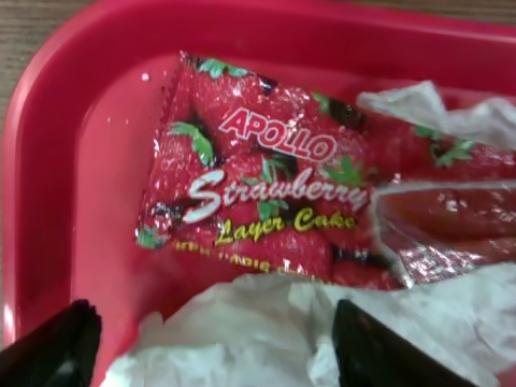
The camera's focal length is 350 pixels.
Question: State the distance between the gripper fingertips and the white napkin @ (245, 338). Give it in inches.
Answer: 0.5

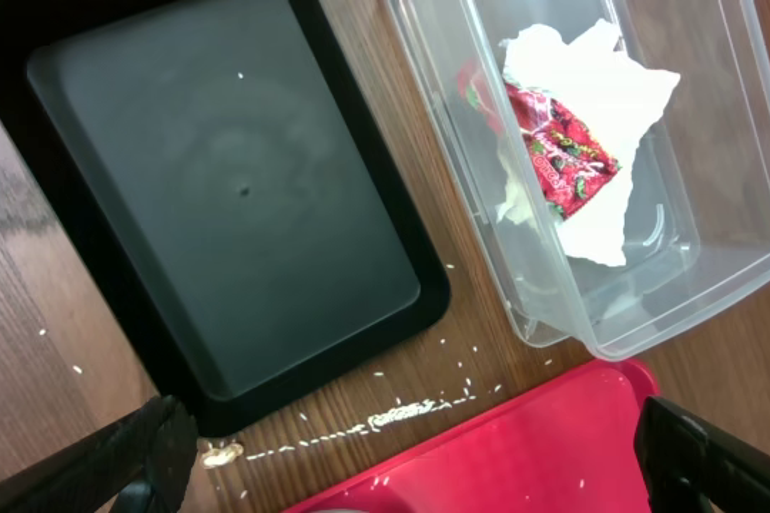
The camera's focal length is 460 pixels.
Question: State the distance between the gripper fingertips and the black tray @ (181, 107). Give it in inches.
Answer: 11.2

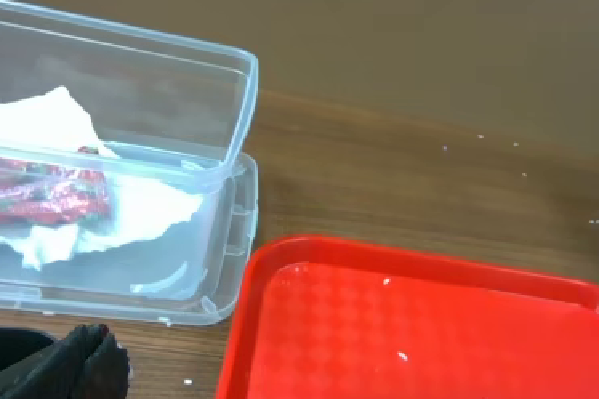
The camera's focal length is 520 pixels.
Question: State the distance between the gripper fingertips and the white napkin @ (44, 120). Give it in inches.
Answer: 14.0

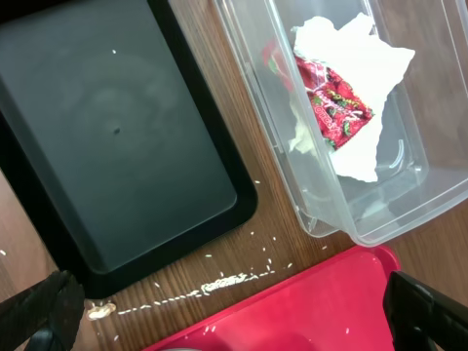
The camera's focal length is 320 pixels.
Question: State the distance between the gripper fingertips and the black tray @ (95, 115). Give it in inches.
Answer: 10.4

